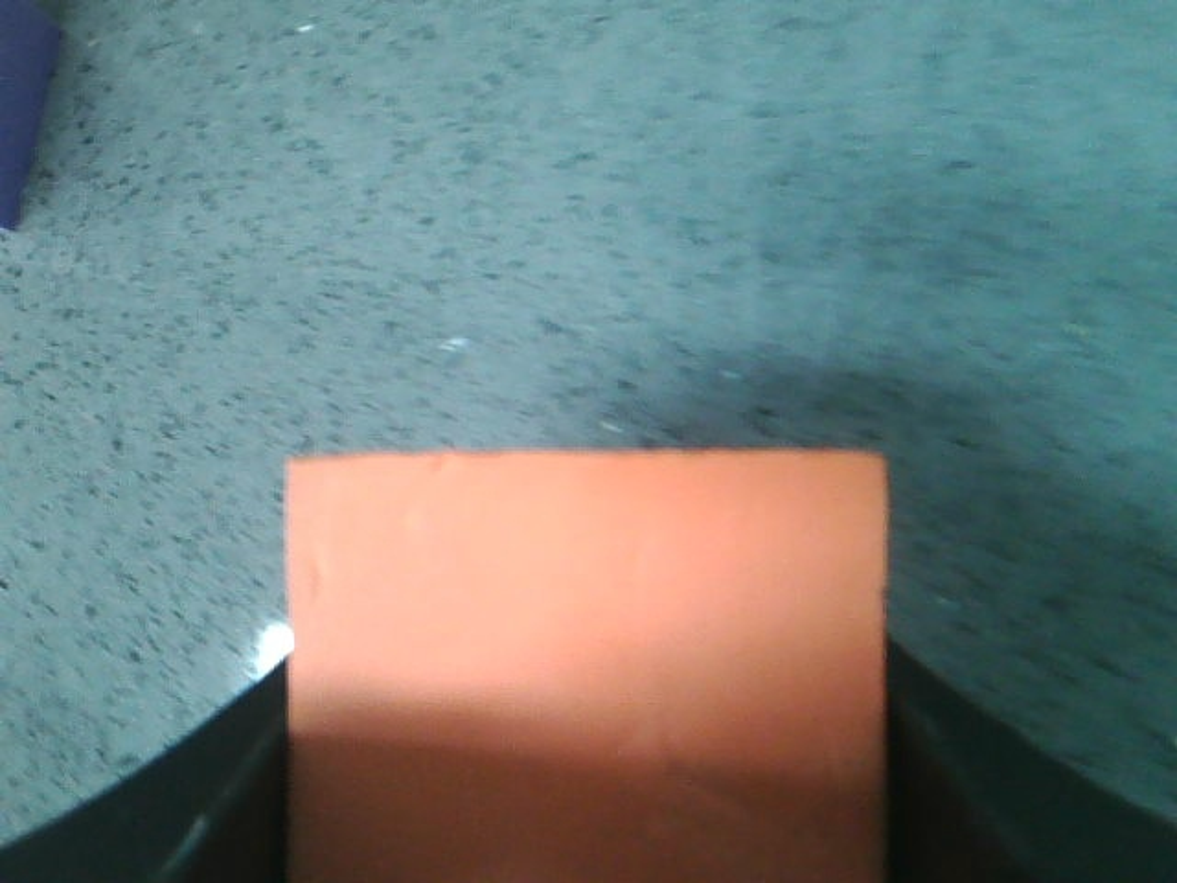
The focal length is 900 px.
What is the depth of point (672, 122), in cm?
22.1
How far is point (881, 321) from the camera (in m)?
0.207
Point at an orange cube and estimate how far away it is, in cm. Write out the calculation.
Location: (583, 644)
Edge pixels: (289, 666), (885, 666)
Apparent span = 885 - 289 = 596 px
Actual span ~ 5.7 cm
Distance from the camera = focal length * actual span / apparent span = 900 * 5.7 / 596 = 8.6 cm
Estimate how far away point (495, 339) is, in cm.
22.1
